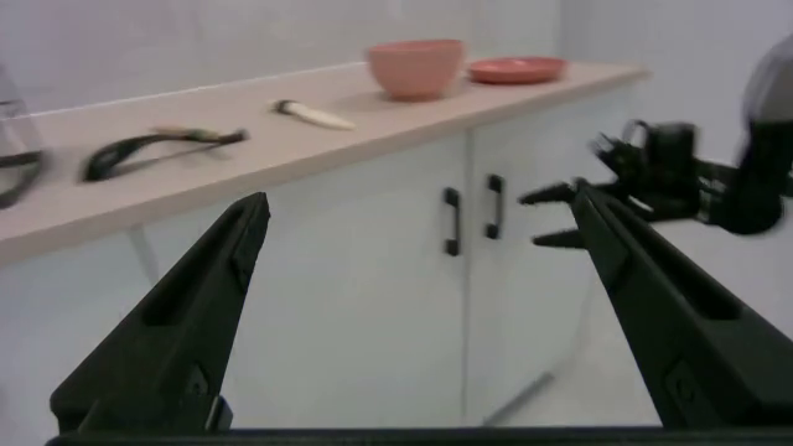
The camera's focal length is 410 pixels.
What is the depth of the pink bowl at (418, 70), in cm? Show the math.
Physical size ≈ 12.7 cm
Endpoints: (371, 73), (458, 68)
Size in the image = √((458 - 371)² + (73 - 68)²) = 87 px
Distance from the camera = focal length · physical size / size in the image = 410 · 12.7 / 87 = 59.9 cm
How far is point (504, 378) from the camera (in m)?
0.843
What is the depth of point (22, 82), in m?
0.713
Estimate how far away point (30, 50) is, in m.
0.705
